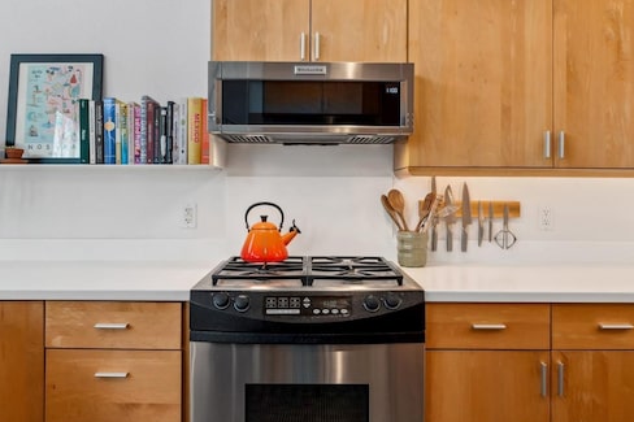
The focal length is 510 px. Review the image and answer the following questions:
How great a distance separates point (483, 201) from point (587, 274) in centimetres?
49

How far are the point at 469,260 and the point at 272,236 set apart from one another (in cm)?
91

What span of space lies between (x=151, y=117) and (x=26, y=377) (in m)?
0.97

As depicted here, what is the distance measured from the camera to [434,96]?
1898 millimetres

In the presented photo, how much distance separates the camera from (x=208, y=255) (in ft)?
7.30

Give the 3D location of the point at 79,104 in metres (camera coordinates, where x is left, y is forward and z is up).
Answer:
(0.92, 1.96, 0.41)

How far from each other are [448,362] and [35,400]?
1.29m

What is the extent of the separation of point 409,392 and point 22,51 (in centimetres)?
208

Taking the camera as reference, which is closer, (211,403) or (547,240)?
(211,403)

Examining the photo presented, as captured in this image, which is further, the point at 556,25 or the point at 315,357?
the point at 556,25

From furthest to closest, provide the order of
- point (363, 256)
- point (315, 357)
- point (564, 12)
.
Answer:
point (363, 256) → point (564, 12) → point (315, 357)

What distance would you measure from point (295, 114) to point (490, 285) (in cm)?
89

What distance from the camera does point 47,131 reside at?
7.05ft

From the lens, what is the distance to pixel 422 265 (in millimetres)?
2088

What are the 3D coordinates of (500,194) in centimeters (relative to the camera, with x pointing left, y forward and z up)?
(-79, 223, 7)

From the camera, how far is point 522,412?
162cm

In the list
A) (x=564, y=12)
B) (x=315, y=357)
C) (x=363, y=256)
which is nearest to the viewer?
(x=315, y=357)

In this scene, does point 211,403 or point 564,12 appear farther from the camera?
point 564,12

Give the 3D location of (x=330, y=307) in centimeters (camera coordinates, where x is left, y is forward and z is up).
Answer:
(-4, 155, -29)

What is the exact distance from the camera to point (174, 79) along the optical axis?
219cm

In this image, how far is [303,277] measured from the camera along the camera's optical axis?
168 cm

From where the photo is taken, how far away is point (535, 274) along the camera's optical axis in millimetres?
1932

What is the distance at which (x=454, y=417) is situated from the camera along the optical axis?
1.62 metres
